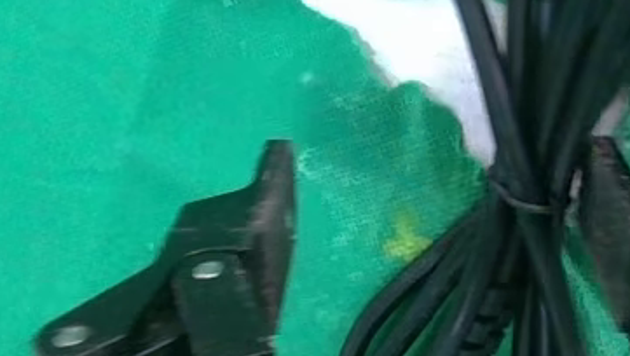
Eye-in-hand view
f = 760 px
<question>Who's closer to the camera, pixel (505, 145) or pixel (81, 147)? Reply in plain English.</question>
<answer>Of pixel (505, 145) and pixel (81, 147), the camera is closer to pixel (505, 145).</answer>
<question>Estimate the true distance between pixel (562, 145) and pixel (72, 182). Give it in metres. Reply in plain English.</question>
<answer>The segment joining pixel (562, 145) and pixel (72, 182) has a length of 0.152 metres.</answer>
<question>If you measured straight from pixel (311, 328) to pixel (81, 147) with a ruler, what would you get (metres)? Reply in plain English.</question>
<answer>Pixel (81, 147) lies at a distance from pixel (311, 328) of about 0.089 metres.</answer>
